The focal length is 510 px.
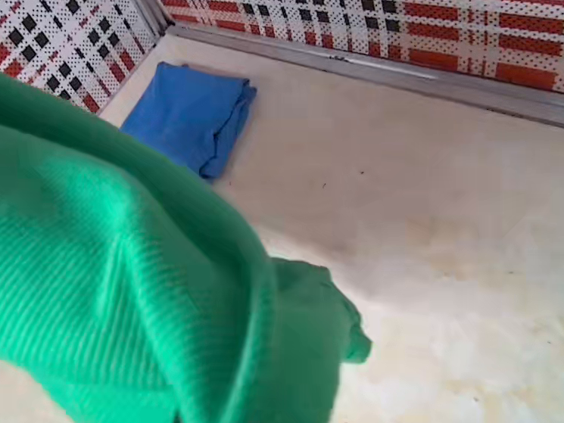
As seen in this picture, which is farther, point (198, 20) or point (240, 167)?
point (198, 20)

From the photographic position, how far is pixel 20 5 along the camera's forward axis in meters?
0.720

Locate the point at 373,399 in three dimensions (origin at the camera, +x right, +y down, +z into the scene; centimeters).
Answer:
(8.1, 15.9, 52.2)

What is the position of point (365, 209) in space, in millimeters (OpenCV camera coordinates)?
(93, -6, 618)

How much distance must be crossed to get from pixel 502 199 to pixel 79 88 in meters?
0.692

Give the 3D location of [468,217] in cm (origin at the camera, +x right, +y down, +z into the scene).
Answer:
(19.5, 0.1, 58.2)

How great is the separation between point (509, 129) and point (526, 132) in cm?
1.7

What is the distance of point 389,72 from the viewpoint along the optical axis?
28.80 inches

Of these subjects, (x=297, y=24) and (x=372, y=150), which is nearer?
(x=372, y=150)

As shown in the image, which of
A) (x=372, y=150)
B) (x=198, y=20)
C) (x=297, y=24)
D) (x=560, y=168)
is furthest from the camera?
(x=198, y=20)

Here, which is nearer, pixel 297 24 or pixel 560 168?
pixel 560 168

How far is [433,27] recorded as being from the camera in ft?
2.186

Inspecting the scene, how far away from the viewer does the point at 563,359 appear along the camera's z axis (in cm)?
49.9

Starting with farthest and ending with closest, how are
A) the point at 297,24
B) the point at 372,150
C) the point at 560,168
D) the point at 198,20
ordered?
the point at 198,20, the point at 297,24, the point at 372,150, the point at 560,168

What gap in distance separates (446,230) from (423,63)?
26.2cm

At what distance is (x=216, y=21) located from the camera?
87.5cm

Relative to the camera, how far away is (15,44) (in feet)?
2.418

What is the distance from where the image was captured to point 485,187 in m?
0.593

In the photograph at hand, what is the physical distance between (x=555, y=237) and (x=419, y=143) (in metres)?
0.169

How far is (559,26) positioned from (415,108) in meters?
0.175

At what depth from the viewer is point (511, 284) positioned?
0.539 meters

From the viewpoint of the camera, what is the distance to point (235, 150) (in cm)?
71.4

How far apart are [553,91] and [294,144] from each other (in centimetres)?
32.1
